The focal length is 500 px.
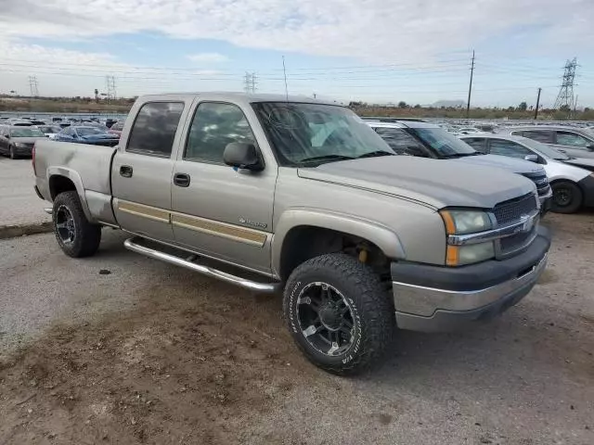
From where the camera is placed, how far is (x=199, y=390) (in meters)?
3.21

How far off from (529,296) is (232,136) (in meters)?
3.34

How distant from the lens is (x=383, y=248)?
3008 millimetres

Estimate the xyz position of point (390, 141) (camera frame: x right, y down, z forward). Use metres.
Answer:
(1.71, -1.49, 9.11)

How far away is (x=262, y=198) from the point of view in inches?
145

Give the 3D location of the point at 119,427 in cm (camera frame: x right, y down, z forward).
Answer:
(-101, 117, 283)

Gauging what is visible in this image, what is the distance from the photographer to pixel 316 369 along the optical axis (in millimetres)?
3520

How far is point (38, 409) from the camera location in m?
2.98

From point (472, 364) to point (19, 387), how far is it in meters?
3.12

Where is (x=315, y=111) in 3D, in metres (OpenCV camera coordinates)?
(0.16, -0.97, 4.32)

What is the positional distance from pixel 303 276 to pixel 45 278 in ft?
10.7

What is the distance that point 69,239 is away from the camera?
5.91 metres

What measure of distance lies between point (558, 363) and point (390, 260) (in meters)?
1.56

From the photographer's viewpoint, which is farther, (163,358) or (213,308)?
(213,308)

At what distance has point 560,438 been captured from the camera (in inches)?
110

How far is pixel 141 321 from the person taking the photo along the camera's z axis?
424 centimetres

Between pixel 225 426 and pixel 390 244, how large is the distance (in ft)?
4.72

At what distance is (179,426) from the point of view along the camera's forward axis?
285 cm

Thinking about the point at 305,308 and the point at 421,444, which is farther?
the point at 305,308

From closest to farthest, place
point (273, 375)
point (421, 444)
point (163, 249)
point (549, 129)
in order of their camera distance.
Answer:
point (421, 444)
point (273, 375)
point (163, 249)
point (549, 129)

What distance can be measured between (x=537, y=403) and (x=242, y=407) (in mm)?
1858

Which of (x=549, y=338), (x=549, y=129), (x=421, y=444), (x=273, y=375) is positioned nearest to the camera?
(x=421, y=444)

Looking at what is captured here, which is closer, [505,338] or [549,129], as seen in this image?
[505,338]
